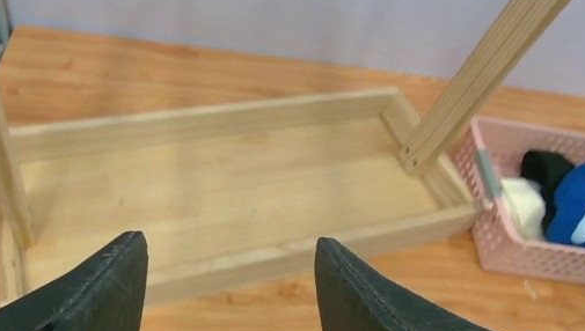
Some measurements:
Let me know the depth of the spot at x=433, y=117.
Approx. 0.675 meters.
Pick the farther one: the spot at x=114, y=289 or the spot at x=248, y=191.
The spot at x=248, y=191.
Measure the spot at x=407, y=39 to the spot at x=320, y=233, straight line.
Approx. 0.397 meters.
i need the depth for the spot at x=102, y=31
Approx. 0.776 meters.
